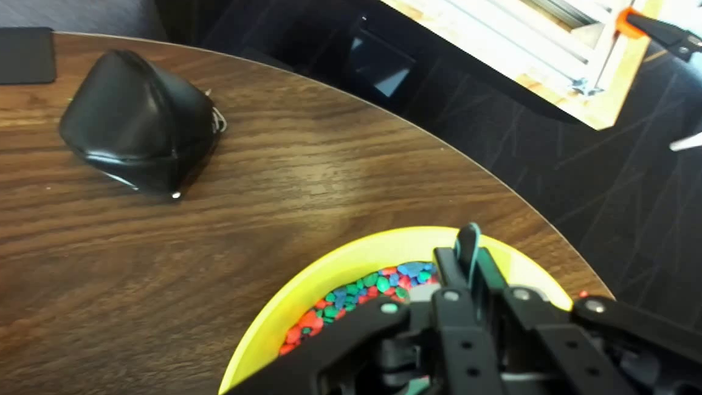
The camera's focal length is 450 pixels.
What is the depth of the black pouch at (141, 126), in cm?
19.1
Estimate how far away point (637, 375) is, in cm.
10.9
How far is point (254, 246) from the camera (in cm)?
23.9
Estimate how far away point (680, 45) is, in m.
0.535
